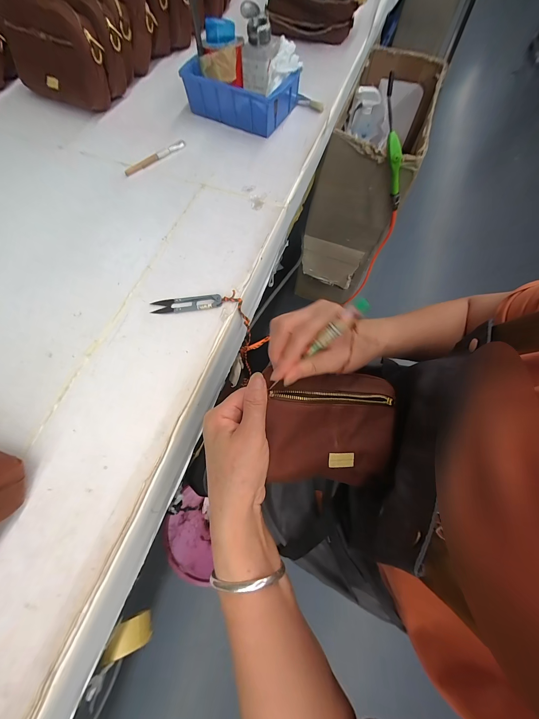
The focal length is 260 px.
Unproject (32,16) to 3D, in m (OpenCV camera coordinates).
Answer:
(-0.427, -0.619, 0.467)

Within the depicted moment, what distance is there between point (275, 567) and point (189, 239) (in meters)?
0.441

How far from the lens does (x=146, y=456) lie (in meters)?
0.302

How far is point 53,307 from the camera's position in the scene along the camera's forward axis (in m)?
0.379

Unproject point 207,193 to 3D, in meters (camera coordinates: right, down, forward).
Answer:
(-0.110, -0.295, 0.460)

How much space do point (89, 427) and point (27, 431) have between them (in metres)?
0.075

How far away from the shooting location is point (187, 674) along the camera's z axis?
99.8 cm

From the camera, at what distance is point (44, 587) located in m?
0.266

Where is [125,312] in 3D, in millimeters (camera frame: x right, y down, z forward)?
(-209, -68, 376)

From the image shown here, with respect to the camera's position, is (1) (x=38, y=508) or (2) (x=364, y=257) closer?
(1) (x=38, y=508)

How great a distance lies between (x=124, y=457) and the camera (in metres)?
0.304

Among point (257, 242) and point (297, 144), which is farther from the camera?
point (297, 144)

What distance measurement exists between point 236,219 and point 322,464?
398 millimetres

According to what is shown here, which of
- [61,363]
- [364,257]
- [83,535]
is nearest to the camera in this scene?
[83,535]

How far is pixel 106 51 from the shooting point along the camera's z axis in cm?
48.6

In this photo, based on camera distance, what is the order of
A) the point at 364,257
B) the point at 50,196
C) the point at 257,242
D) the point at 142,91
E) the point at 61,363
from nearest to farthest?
the point at 61,363, the point at 257,242, the point at 50,196, the point at 142,91, the point at 364,257

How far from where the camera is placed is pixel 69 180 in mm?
482

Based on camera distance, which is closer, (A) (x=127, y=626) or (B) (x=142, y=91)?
(A) (x=127, y=626)

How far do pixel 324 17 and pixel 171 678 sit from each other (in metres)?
2.059

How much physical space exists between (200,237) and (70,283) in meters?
0.211

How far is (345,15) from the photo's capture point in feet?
1.845

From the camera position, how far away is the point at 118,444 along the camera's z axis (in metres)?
0.310

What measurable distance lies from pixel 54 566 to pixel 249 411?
10.75 inches
